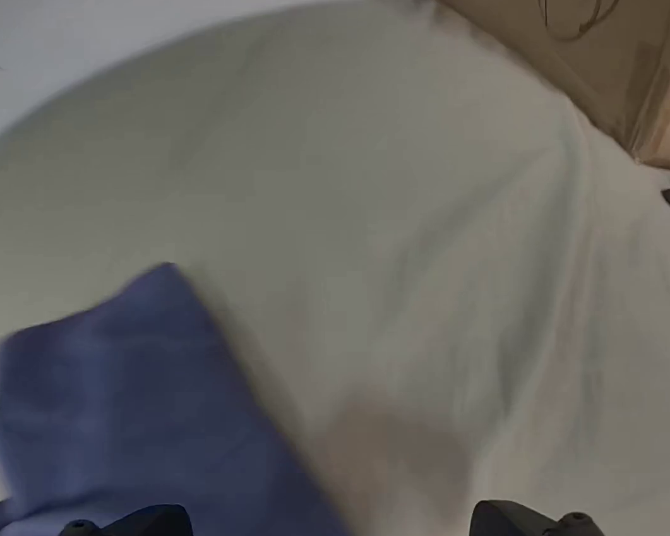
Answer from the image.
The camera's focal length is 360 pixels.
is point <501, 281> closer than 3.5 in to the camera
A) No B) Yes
A
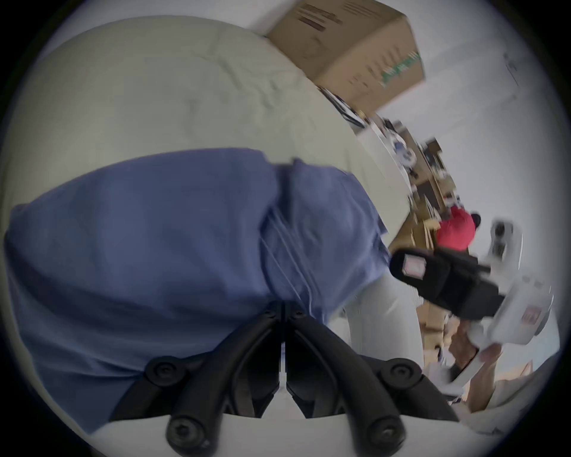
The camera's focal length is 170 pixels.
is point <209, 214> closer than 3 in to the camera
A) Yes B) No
B
